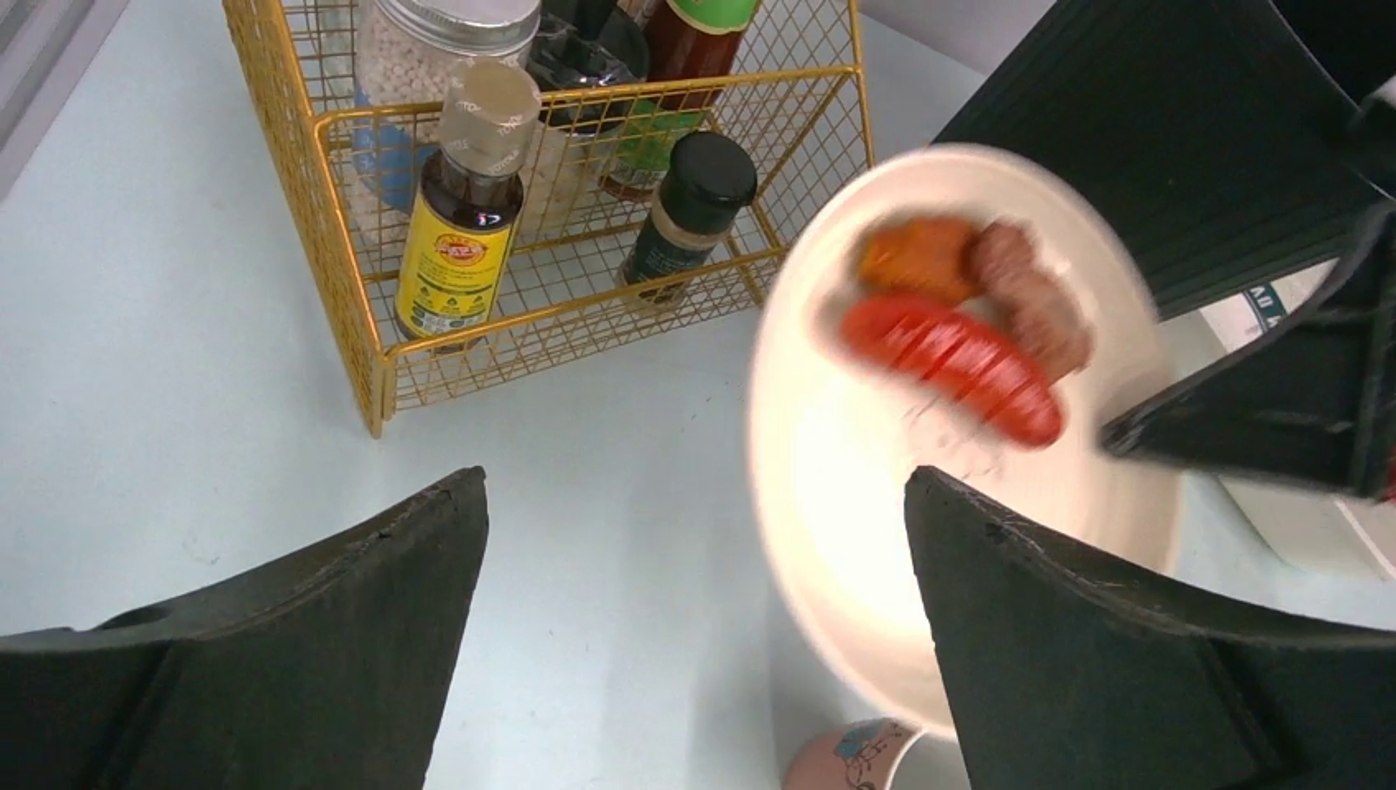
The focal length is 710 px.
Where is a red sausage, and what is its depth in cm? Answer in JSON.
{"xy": [909, 333], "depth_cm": 23.6}
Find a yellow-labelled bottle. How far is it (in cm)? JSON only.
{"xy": [468, 206], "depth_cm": 25.2}
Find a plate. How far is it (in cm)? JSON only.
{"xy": [845, 427], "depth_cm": 23.3}
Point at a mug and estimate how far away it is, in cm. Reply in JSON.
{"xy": [850, 757], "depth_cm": 31.9}
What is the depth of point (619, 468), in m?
0.397
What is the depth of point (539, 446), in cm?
38.3
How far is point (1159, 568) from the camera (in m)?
0.269
